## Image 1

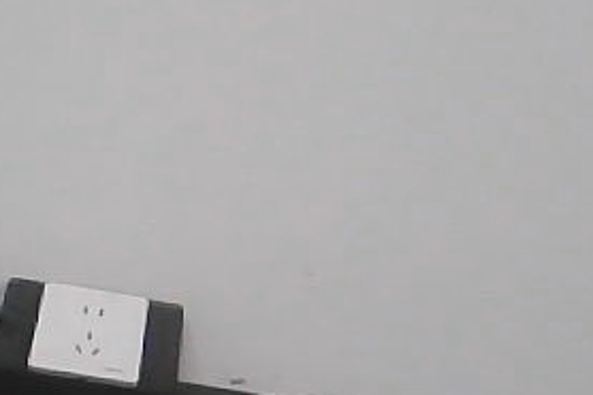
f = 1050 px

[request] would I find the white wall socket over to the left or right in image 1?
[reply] Left
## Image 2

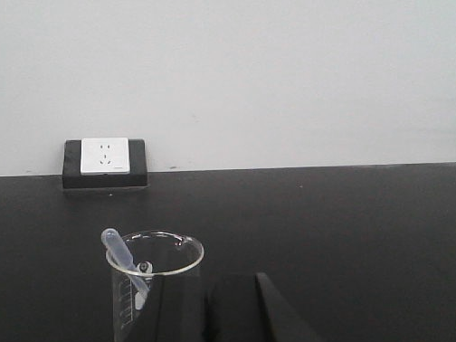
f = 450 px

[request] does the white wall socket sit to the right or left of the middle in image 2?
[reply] Left
